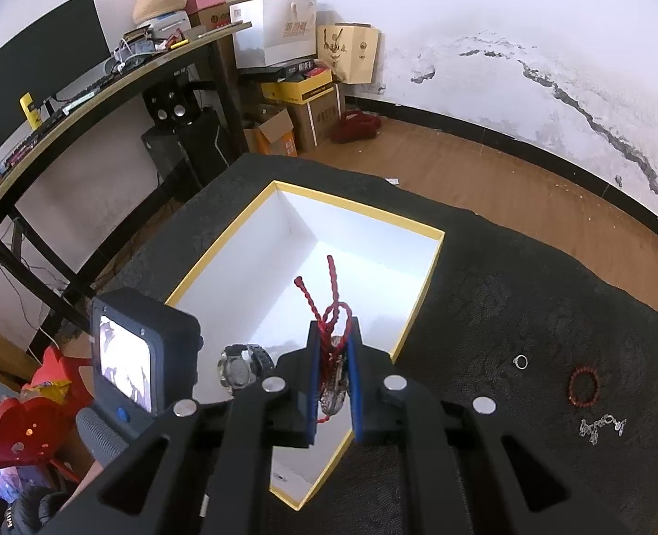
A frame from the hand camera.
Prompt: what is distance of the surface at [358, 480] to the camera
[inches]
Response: about 9.9 inches

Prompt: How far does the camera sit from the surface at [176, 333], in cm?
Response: about 12.9 centimetres

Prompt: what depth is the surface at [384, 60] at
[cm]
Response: about 123.8 centimetres

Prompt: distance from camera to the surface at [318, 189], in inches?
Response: about 20.8 inches

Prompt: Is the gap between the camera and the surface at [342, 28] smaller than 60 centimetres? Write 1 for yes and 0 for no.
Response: 0

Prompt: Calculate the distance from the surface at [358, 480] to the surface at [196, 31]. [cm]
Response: about 116.8 centimetres

